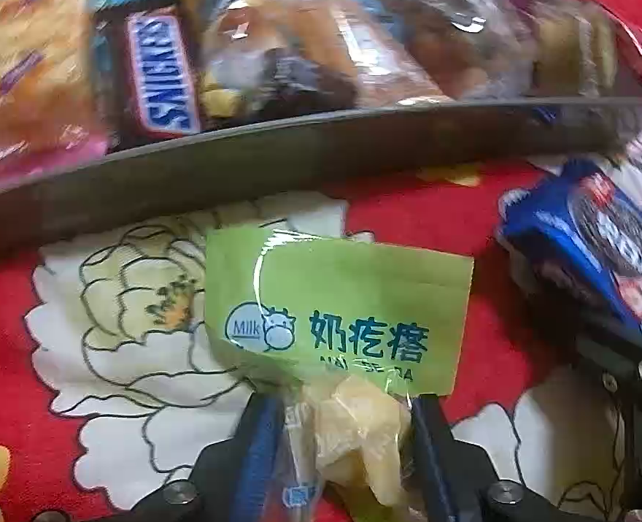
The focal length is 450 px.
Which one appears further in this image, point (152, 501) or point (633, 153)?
point (633, 153)

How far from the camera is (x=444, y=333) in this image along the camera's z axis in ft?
0.40

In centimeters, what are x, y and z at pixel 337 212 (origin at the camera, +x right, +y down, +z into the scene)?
(0.5, -1.5, 13.7)

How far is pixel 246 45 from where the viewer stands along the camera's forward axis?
0.428 feet

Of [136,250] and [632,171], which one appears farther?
[632,171]

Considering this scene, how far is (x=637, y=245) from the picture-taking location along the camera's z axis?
12.1 cm

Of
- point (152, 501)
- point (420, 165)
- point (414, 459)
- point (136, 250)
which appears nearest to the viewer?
point (152, 501)

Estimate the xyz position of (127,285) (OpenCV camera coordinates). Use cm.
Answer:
(-5.4, 0.6, 11.8)

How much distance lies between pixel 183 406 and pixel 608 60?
0.639 feet

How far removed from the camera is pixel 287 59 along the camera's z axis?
116mm

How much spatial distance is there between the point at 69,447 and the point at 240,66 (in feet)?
0.37

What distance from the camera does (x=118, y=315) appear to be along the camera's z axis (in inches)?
4.52

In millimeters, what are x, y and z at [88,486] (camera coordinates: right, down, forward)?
(-62, 57, 95)

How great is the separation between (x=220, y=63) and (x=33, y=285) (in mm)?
85

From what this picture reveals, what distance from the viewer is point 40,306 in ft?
0.37

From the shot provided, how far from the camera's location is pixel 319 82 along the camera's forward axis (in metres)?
0.12

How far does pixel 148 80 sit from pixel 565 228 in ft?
0.43

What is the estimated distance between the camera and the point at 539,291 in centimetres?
13.0

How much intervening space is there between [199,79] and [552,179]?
0.12 m

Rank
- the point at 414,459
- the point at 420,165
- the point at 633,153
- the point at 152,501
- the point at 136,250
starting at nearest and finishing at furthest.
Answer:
the point at 152,501
the point at 414,459
the point at 136,250
the point at 420,165
the point at 633,153

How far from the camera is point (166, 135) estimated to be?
0.12m

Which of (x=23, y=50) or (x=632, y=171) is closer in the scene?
(x=23, y=50)

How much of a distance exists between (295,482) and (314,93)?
0.10 metres
